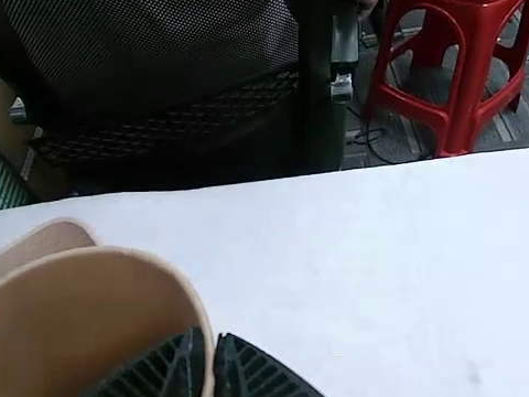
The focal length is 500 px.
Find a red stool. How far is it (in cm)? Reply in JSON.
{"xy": [462, 63], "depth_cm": 111.5}
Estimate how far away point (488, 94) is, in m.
1.317
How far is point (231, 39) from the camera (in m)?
0.581
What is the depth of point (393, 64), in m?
1.451
